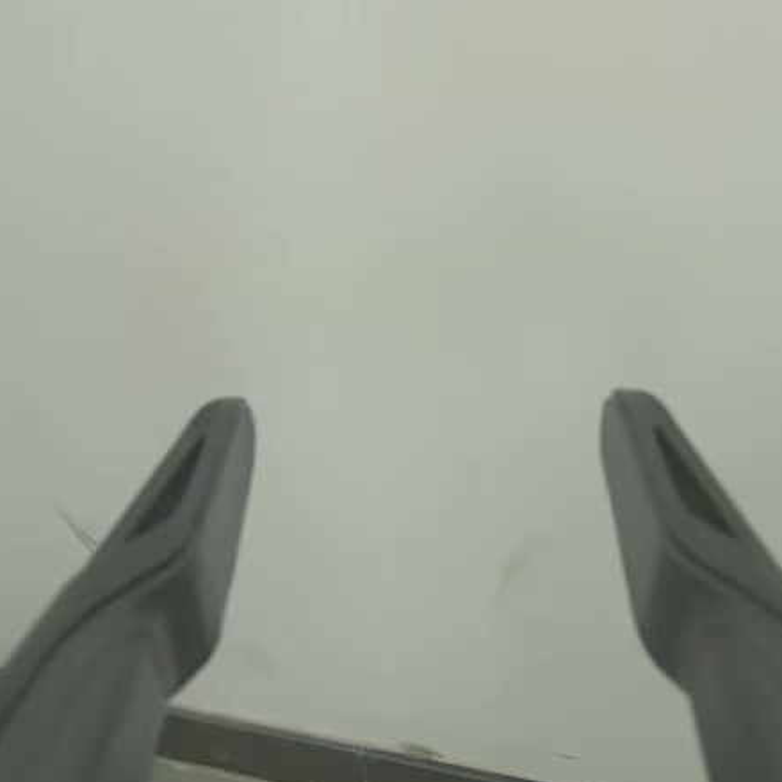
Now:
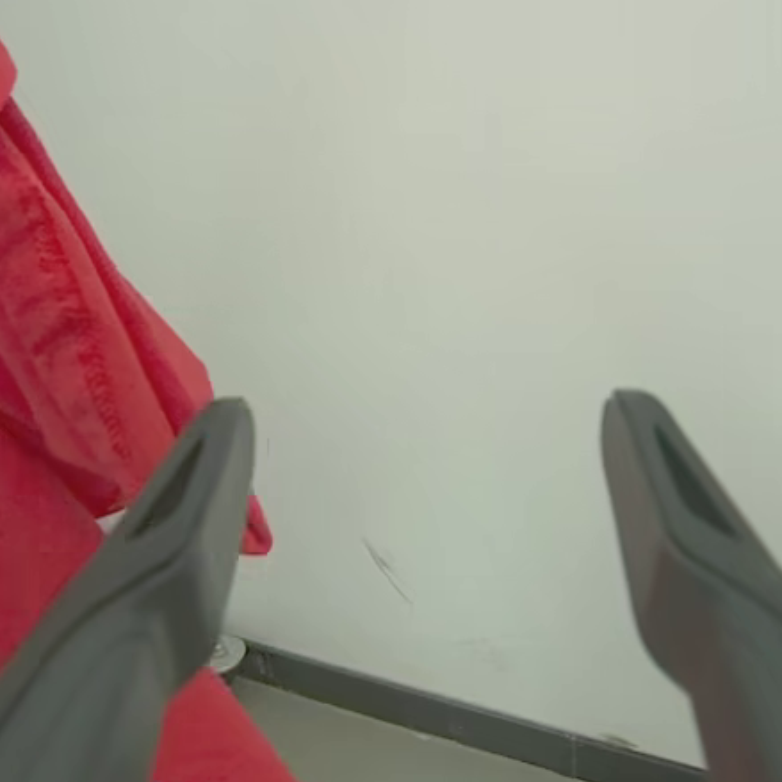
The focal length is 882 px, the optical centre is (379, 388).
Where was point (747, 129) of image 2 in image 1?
out of view
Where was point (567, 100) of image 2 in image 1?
out of view
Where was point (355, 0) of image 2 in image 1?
out of view
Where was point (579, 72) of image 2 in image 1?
out of view
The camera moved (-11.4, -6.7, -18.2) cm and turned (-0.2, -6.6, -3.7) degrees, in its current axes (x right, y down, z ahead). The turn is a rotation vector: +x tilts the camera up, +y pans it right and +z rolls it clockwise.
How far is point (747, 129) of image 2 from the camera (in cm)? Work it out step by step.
In image 1: out of view, so can't triangulate
Depth ≈ 45.0 cm
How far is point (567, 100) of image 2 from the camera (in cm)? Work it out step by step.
In image 1: out of view, so can't triangulate
Depth ≈ 48.7 cm
